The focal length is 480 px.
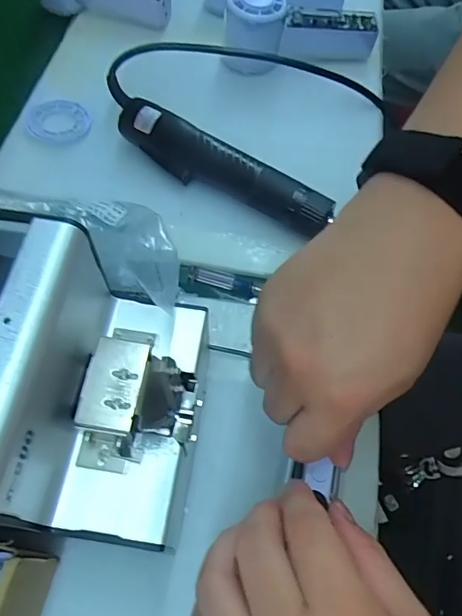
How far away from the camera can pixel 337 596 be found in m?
0.174

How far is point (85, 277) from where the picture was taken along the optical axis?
269 mm

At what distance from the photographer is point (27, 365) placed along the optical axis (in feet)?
0.596

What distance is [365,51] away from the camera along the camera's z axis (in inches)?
19.45

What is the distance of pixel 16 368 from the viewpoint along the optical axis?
0.179 m

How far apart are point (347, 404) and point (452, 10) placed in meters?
0.767

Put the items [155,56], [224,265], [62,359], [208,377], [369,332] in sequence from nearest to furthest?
[369,332] < [62,359] < [208,377] < [224,265] < [155,56]

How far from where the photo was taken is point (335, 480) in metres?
0.253

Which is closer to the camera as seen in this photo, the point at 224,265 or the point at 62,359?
the point at 62,359

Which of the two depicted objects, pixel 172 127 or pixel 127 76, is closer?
pixel 172 127

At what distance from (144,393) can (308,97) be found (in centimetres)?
37.1

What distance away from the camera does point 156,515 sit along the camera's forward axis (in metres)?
0.218

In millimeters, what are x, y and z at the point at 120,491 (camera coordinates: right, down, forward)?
(-52, 86, 221)

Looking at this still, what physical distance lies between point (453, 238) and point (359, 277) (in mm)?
43

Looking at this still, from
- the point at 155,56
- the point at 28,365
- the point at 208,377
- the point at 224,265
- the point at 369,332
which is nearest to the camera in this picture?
the point at 28,365

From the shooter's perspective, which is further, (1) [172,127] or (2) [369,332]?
(1) [172,127]

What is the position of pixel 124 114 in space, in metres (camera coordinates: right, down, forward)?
(-0.093, -0.170, 0.419)

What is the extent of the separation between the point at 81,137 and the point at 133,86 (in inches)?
3.10

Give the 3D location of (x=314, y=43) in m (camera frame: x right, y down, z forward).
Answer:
(0.085, -0.267, 0.487)

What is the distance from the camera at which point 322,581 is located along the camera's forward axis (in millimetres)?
180

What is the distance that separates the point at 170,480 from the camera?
22.5 cm

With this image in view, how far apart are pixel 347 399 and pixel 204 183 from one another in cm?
25.0

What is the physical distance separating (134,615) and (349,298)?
0.207 meters
